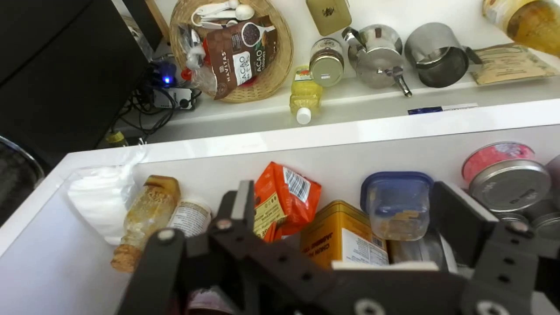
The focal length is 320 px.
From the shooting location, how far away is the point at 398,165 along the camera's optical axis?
1.154 feet

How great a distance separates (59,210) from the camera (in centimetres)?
39.6

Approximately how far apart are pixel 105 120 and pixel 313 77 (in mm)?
418

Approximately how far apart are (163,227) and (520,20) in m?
0.653

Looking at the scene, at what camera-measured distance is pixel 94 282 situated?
0.436 metres

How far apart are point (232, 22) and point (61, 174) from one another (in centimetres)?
47.8

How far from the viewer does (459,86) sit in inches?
27.03

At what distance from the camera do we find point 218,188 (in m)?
0.419

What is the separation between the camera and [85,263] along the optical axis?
0.426 meters

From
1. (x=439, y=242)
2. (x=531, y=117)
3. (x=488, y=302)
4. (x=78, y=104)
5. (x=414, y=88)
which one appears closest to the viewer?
(x=488, y=302)

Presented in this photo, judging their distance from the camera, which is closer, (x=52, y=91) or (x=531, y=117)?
(x=531, y=117)

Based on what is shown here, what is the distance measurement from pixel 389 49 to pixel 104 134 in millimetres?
551

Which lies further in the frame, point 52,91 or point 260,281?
point 52,91

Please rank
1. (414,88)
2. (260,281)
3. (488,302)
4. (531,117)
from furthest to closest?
1. (414,88)
2. (531,117)
3. (260,281)
4. (488,302)

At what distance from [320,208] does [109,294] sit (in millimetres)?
325

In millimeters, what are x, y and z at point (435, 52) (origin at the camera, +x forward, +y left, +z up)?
(626, -303, 207)

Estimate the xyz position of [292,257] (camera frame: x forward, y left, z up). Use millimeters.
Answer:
(92, -4, -28)

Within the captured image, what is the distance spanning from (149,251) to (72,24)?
545 mm

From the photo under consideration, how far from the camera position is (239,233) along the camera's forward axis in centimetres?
11.2

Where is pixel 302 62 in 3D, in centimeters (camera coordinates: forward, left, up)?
(79.5, -5.4, 23.7)

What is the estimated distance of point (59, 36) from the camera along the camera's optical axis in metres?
0.475

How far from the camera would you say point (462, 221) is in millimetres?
134

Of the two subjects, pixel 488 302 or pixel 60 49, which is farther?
pixel 60 49
